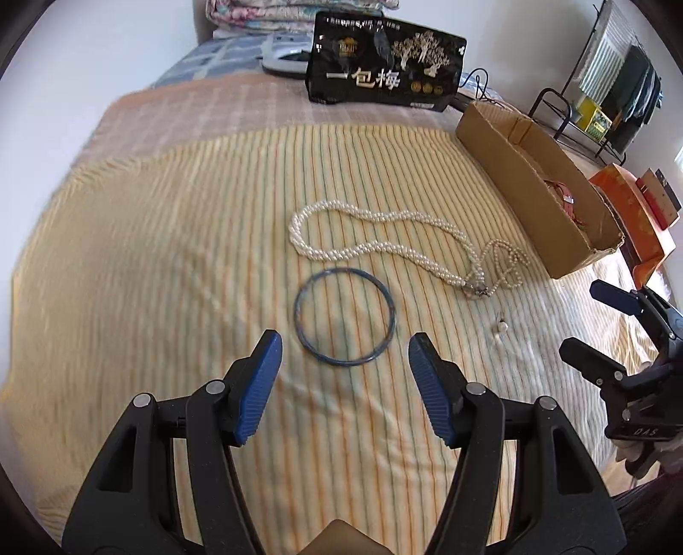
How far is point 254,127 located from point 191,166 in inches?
3.74

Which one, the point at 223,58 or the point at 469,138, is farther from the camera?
the point at 223,58

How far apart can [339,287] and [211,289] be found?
93mm

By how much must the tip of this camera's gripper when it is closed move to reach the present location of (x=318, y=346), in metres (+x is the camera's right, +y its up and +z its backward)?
(-0.016, -0.014, -0.035)

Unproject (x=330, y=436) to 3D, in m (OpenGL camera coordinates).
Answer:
(-0.008, -0.103, -0.139)

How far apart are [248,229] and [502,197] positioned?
0.283m

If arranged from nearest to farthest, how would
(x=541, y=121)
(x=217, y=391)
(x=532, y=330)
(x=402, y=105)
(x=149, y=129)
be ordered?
(x=217, y=391) → (x=532, y=330) → (x=149, y=129) → (x=402, y=105) → (x=541, y=121)

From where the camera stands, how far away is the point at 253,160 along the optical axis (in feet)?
0.784

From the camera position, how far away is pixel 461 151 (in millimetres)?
304

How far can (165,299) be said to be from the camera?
16.1 centimetres

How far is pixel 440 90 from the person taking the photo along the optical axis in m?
0.327

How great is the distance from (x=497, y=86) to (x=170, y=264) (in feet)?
7.485

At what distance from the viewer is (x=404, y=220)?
0.226 meters

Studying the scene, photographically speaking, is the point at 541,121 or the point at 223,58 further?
the point at 541,121

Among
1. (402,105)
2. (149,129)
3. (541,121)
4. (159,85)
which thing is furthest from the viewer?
(541,121)

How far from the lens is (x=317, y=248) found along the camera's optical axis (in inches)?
7.86

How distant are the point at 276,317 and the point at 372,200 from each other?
134 millimetres

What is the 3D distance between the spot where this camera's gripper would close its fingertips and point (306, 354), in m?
0.043

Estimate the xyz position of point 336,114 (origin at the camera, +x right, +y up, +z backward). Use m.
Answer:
(-0.010, 0.207, -0.308)

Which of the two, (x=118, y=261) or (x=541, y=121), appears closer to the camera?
(x=118, y=261)

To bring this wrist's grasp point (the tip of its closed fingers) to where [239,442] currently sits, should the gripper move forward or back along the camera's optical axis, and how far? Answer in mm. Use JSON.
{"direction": "back", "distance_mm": 72}

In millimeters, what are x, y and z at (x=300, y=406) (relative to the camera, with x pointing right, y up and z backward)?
(-27, -84, -146)

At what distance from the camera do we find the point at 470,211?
0.806ft

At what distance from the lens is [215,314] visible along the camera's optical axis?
0.163 meters

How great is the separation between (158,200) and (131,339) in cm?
13.3

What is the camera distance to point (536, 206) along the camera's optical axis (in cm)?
22.1

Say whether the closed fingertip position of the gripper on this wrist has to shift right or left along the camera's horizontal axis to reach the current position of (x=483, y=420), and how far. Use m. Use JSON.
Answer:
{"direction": "right", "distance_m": 0.039}
